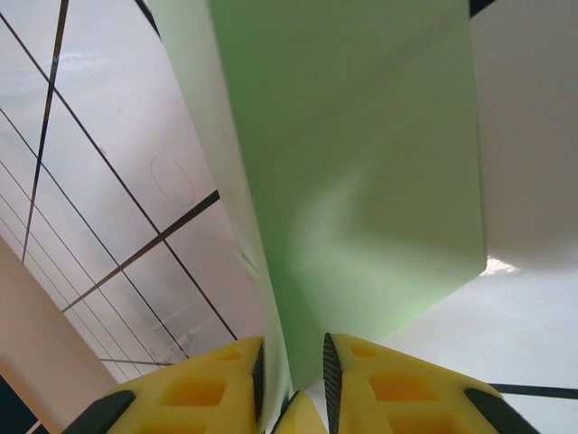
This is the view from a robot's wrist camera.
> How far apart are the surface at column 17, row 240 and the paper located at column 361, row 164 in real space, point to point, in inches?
22.3
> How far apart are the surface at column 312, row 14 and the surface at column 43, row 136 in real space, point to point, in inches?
9.0
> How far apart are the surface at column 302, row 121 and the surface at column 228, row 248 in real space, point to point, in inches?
3.3
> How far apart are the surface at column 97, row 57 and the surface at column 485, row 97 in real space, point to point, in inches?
6.0
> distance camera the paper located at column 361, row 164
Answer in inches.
3.7
